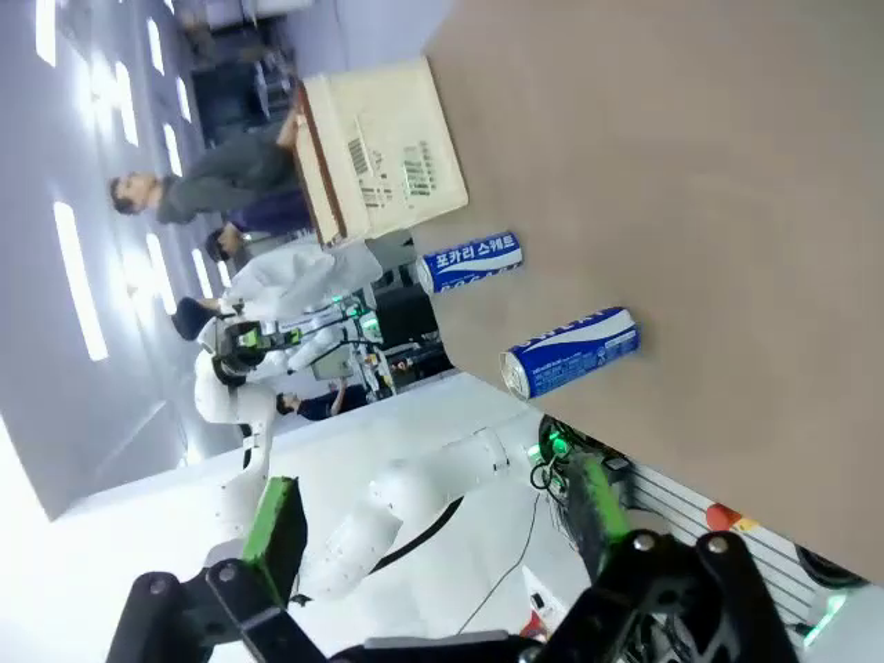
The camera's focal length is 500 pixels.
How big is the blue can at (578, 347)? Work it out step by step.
True size ~ 14.2 cm
Endpoints: (504, 381), (635, 322)
Size in the image = sqrt((635 - 504)**2 + (381 - 322)**2) = 144 px
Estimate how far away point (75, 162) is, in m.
2.885
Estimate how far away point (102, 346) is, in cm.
289.7
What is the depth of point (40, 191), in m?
2.367
